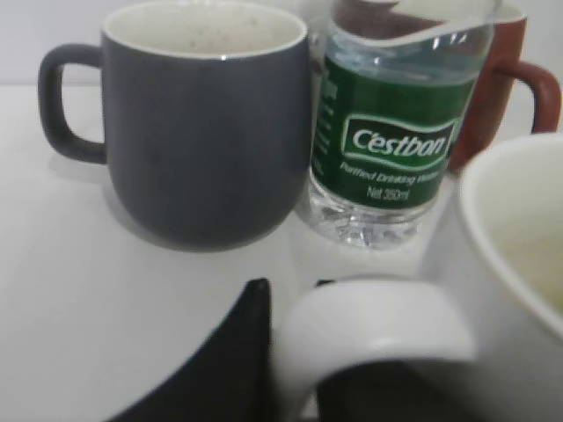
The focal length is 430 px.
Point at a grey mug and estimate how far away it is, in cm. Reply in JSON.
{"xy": [207, 122], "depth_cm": 14.6}
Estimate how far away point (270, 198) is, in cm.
17.8
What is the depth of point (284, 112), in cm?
16.1
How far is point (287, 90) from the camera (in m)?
0.157
